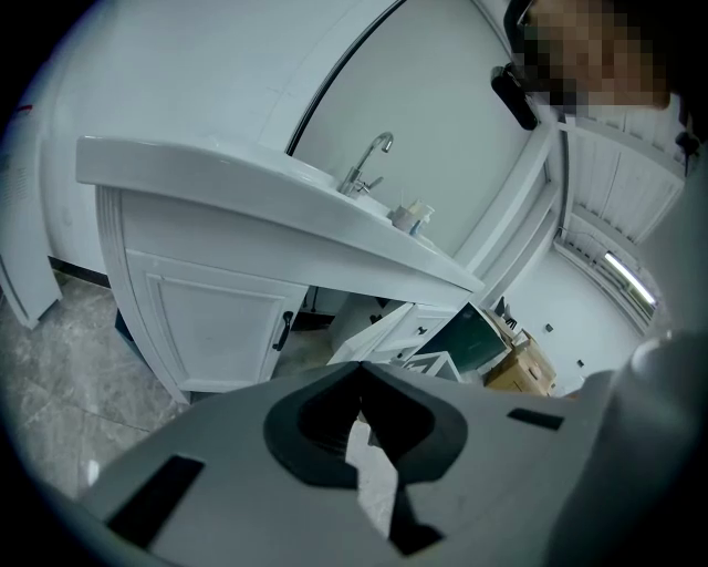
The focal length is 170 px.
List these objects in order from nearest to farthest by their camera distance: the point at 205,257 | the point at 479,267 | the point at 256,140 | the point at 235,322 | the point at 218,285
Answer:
the point at 205,257 → the point at 218,285 → the point at 235,322 → the point at 256,140 → the point at 479,267

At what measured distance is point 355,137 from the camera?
621mm

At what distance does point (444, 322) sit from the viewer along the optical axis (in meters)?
0.62

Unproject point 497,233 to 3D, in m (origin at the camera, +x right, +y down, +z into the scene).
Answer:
(1.301, -0.442, 1.271)

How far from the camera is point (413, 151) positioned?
740mm

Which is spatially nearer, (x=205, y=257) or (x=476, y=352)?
(x=205, y=257)

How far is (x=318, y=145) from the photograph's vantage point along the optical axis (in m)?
0.59

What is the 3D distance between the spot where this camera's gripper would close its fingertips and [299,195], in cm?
15.7

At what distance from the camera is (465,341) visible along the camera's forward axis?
2.768ft

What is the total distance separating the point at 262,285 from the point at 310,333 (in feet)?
1.78

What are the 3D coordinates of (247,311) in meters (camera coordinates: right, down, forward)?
(-0.188, 0.053, 0.249)

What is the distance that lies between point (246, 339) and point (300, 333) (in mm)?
415

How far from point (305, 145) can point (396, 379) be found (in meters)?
0.83

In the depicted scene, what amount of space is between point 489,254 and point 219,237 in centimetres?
241.9

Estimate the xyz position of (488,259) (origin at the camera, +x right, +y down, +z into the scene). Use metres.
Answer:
(1.682, -0.265, 1.838)

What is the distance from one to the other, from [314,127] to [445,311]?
885 mm

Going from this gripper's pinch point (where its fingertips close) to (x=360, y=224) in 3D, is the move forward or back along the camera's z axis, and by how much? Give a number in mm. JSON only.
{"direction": "forward", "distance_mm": 89}

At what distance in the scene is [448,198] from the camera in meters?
1.03

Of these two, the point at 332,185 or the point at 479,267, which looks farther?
the point at 479,267

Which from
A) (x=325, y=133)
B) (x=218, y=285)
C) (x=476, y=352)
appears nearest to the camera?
(x=218, y=285)

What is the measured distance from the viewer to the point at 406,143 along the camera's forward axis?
703 mm

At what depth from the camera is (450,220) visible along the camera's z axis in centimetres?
116.7

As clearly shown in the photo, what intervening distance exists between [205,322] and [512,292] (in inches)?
163.29

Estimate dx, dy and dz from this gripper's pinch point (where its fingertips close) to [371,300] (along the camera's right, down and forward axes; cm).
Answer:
(3.5, 1.7, 45.4)

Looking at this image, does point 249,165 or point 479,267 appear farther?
point 479,267

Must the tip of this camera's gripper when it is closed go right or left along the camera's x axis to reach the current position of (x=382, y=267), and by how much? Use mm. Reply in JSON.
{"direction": "right", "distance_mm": 34}

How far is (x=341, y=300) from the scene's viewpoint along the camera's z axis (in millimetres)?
853
